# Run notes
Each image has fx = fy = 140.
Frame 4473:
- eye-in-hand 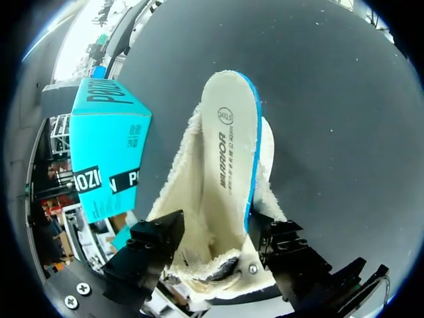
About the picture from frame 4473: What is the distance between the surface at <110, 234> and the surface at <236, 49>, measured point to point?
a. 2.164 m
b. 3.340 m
a.
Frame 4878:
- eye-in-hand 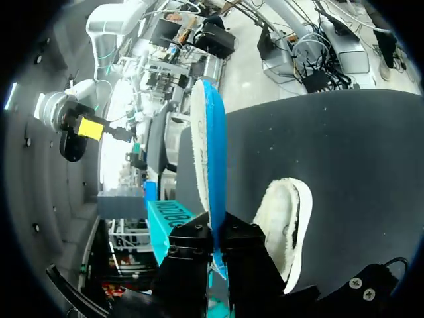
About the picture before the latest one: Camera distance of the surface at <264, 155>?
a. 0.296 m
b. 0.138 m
b.
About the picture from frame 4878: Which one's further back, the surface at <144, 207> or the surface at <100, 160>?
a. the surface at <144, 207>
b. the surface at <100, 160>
b.
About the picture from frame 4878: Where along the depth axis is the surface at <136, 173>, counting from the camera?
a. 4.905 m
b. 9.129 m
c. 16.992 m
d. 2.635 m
a.
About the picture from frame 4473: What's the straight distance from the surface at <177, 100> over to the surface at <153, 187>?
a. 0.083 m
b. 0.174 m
b.
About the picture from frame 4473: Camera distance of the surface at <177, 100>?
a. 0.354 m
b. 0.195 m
b.
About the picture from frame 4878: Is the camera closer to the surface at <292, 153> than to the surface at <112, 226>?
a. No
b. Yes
b.
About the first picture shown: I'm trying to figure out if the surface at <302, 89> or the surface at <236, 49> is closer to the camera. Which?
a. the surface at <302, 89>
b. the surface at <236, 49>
a.
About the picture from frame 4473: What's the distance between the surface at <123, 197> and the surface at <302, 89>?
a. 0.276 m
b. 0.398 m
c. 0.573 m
b.
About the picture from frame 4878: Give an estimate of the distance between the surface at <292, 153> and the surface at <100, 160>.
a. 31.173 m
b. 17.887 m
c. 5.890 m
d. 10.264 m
c.
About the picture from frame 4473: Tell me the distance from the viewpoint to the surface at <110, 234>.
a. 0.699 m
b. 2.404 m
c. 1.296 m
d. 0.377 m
c.
